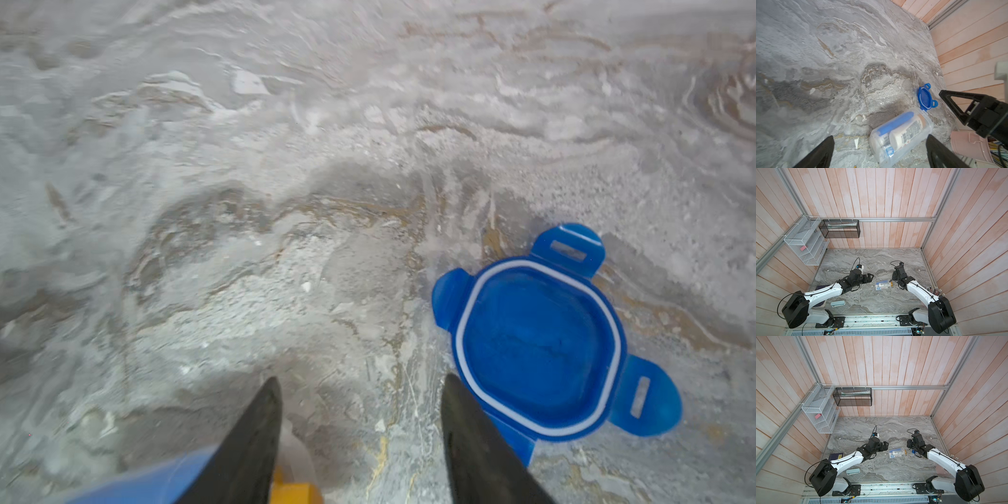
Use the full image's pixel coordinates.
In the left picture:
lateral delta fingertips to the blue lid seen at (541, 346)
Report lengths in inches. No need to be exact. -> 4 in to the right
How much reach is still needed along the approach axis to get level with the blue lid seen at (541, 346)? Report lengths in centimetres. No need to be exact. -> 7 cm
